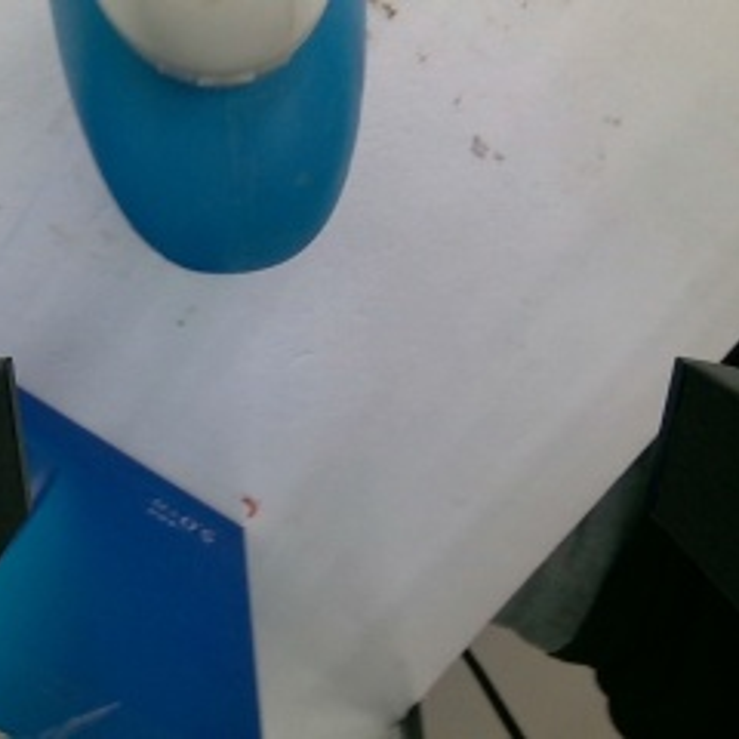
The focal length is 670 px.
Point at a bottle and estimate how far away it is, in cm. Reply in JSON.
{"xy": [220, 158], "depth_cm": 10.6}
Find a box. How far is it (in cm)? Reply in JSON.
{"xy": [90, 589], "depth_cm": 20.3}
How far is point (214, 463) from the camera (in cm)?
30.7
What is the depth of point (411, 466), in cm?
31.8
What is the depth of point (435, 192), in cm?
28.2
